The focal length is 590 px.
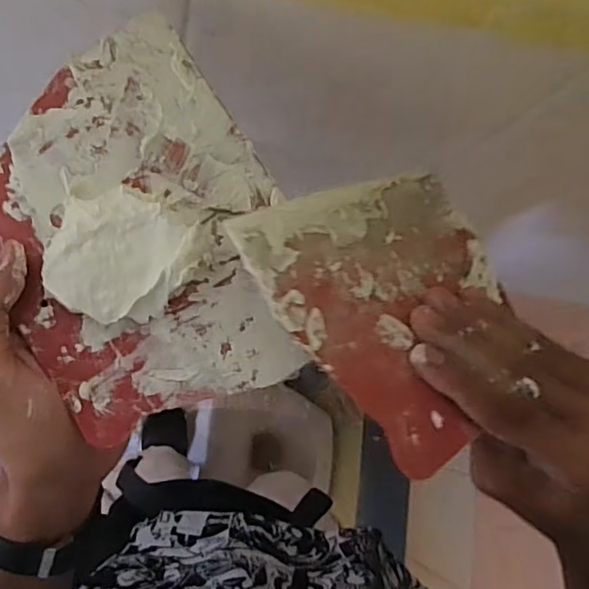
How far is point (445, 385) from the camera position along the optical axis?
10.88 inches

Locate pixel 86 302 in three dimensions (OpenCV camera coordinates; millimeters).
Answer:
(-90, 4, 240)

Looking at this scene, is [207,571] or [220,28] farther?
[207,571]

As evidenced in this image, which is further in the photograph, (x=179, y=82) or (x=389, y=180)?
(x=389, y=180)

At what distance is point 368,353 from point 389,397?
21 millimetres

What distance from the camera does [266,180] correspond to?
27.6cm

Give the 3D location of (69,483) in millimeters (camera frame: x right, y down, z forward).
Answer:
(-105, 88, 253)

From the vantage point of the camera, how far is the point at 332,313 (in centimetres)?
26.1

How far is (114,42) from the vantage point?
0.265 m

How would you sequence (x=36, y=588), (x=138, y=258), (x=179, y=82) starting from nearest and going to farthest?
1. (x=138, y=258)
2. (x=179, y=82)
3. (x=36, y=588)

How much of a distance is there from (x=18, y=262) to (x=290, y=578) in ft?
0.928

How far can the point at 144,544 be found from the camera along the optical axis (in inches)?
16.97

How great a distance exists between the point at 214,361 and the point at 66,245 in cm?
8.1

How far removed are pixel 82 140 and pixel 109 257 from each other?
0.060 m

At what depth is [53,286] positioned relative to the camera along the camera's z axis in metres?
0.240

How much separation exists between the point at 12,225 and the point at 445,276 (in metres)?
0.219

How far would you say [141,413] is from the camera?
248 mm

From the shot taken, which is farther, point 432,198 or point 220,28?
point 432,198

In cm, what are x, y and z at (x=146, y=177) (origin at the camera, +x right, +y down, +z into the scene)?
(-6.9, -5.2, 26.2)

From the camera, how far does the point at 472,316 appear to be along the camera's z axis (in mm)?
304

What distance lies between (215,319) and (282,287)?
0.034m

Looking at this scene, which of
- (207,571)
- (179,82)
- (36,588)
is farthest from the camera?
(207,571)

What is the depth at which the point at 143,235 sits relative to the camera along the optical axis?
0.243m
